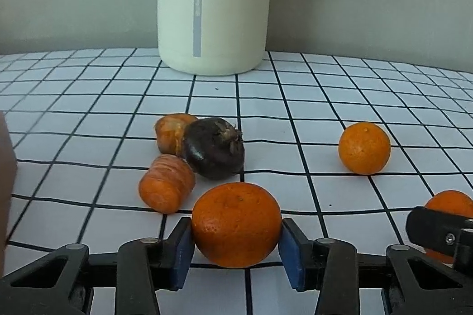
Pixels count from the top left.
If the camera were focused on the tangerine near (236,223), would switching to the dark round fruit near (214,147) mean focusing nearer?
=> no
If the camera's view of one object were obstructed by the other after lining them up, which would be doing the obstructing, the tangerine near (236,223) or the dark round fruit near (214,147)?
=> the tangerine
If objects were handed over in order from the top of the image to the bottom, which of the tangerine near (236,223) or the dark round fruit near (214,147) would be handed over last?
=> the tangerine
